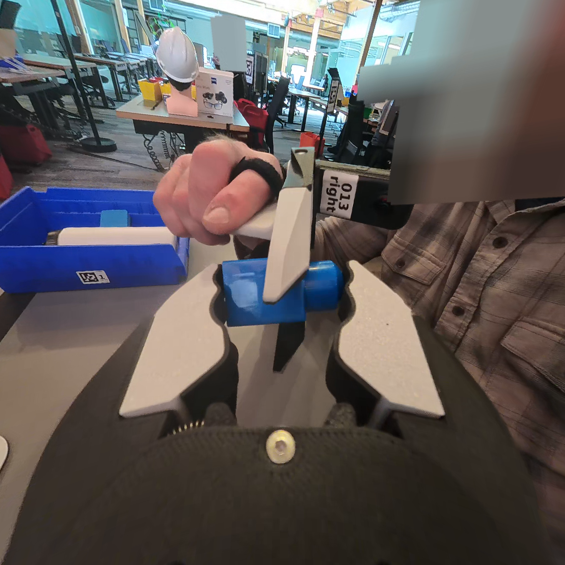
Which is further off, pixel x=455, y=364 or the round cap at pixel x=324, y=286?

The round cap at pixel x=324, y=286.

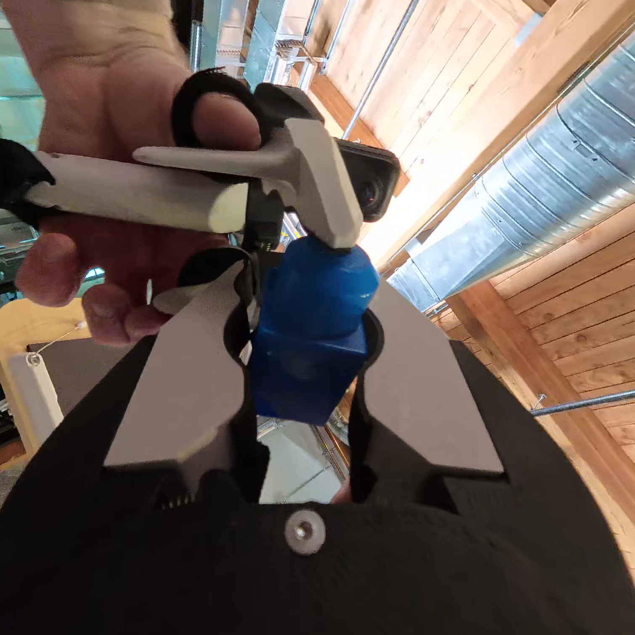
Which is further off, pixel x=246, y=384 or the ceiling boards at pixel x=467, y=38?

The ceiling boards at pixel x=467, y=38.

